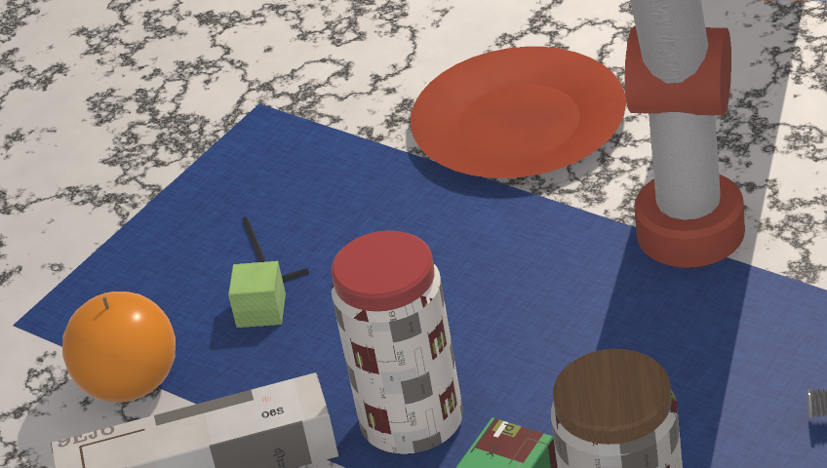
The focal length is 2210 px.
the depth at the spot at x=588, y=139? I need it in m.
Answer: 1.70
Quick one: the jar at x=396, y=341 nearer the lens than the plate at x=518, y=112? Write 1 for yes and 0 for no.
Answer: 1
How far into the scene is the hex key at x=261, y=255, counting from the camera? I need it in m.
Answer: 1.66
From the camera, how far is the spot at x=238, y=131? I need it in m.
Answer: 1.79
How distant is the plate at x=518, y=112 from the hex key at x=261, y=255? I need it in m.
Answer: 0.24
Guess how far the spot at x=650, y=396 is from the lens. I need it in m.
Answer: 1.33
Distance, the spot at x=238, y=131 to the jar at x=396, y=341? I need it in m.
Answer: 0.43
